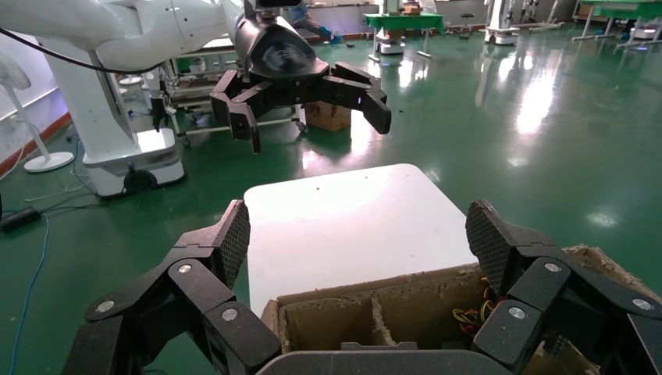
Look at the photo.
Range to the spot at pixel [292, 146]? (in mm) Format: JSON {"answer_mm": 2630}
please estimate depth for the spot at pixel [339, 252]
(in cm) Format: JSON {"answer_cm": 74.9}
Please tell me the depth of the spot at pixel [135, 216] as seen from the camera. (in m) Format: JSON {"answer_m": 1.967}
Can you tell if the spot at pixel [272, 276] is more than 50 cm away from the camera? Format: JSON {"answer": true}
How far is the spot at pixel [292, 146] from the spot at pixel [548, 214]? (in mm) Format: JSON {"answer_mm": 1743}
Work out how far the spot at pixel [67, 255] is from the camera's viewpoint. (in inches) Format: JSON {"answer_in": 67.3}
